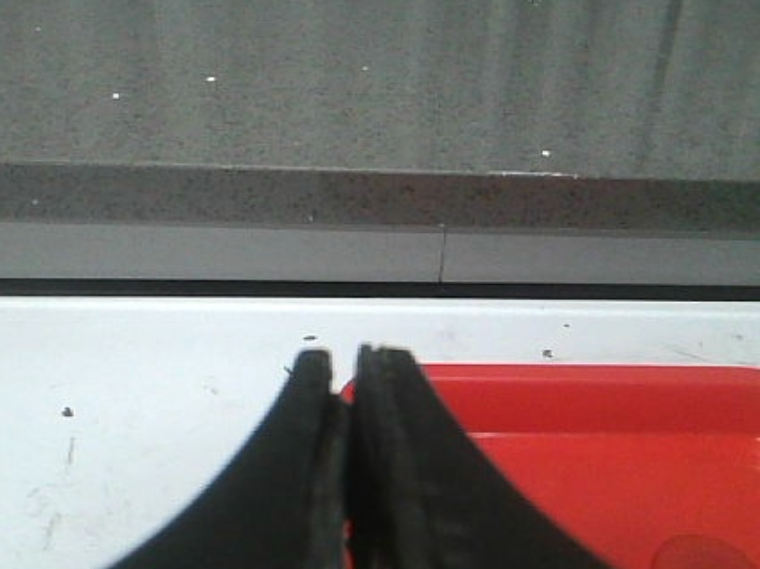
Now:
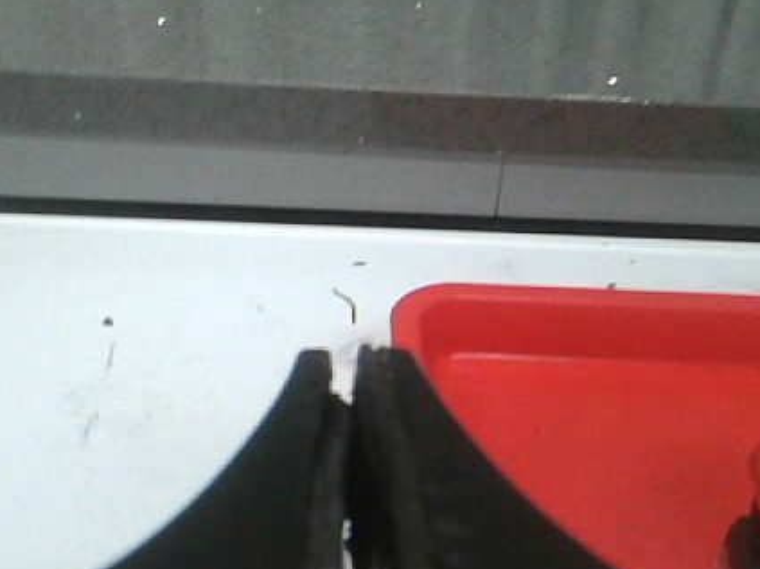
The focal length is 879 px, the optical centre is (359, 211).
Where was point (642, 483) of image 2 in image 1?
hidden
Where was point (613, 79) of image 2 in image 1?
[548, 151]
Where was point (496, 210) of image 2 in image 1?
[440, 277]
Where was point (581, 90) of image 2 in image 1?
[517, 165]
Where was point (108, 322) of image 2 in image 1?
[67, 412]
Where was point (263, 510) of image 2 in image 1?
on the gripper
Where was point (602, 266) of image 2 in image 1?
[539, 332]
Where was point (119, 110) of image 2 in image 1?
[75, 195]
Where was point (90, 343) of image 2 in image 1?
[50, 437]
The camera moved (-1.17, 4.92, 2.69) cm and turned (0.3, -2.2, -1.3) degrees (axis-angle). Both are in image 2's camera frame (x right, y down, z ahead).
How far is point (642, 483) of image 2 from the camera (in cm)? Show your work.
Match in image 1: hidden, so can't triangulate
Estimated depth ≈ 37.1 cm
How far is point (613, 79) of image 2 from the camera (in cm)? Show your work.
Match in image 1: (548, 151)
Lens distortion: small
Without the rotation = (548, 151) rotated by (-0.3, 2.2, 1.3) degrees = (585, 160)
Parallax in y = 160 - 79 = 81 px
Pixels from centre = 160 - 211 = -51 px
Depth = (focal length * move down - pixels from centre * move ahead) / parallax = (879 * 4.92 - (-51) * 2.69) / 81 = (4324.68 - (-137.19)) / 81 = 4461.87 / 81 = 55.1 cm
